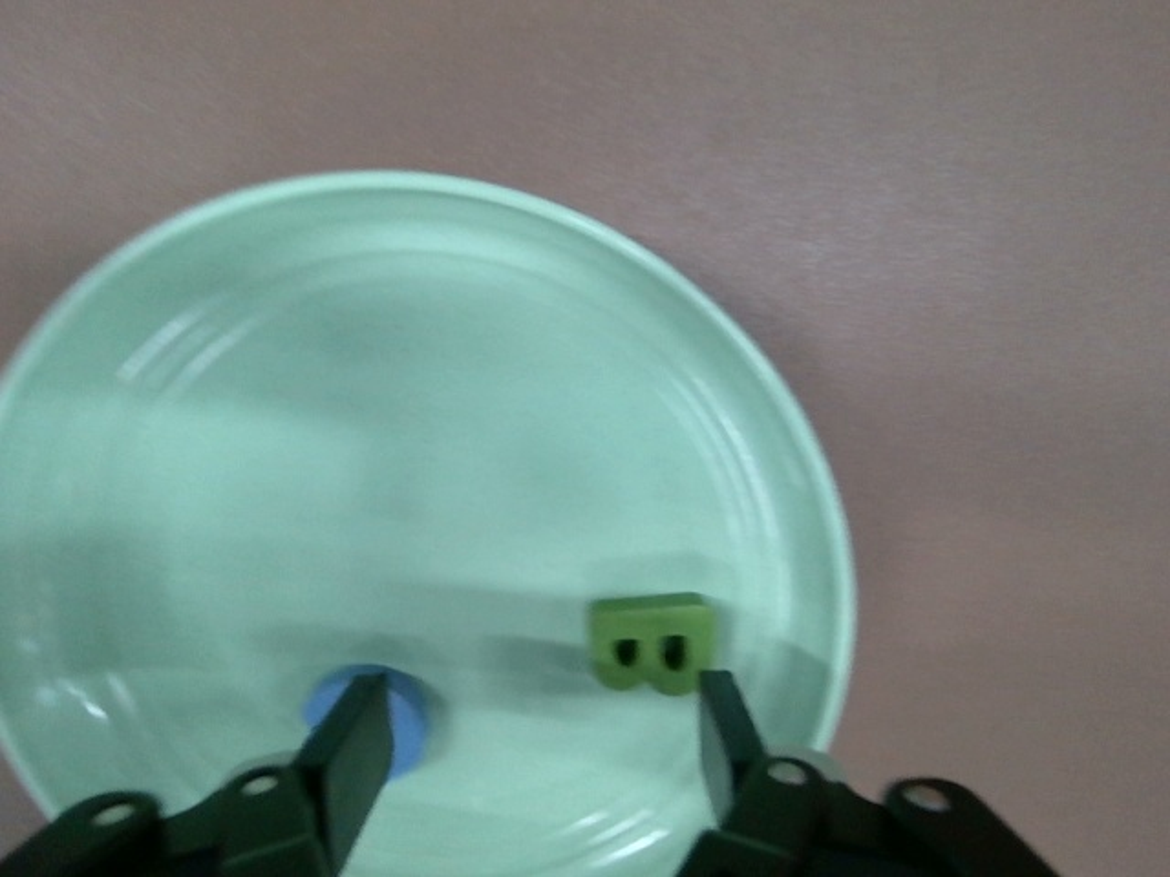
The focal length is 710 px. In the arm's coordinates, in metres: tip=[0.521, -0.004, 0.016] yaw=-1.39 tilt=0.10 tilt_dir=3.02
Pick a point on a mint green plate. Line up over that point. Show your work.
Mint green plate: at (351, 419)
Spot straight below the gripper: (548, 660)
Offset right in the picture ≈ -0.045 m
Offset up in the picture ≈ 0.063 m
Picture right, in the arm's axes = (cos(yaw), sin(yaw)) = (cos(-1.39), sin(-1.39)) = (0.180, -0.984)
Picture up, in the arm's axes = (-sin(yaw), cos(yaw)) = (0.984, 0.180)
Move = offset right × picture right + offset up × picture up = -0.045 × (0.180, -0.984) + 0.063 × (0.984, 0.180) = (0.054, 0.056) m
Goal = tip + move = (0.521, -0.004) + (0.054, 0.056) = (0.575, 0.052) m
Length of the move = √(0.054² + 0.056²) = 0.078 m
Lined up already (within 0.02 m)? 0.078 ≥ 0.02, so no
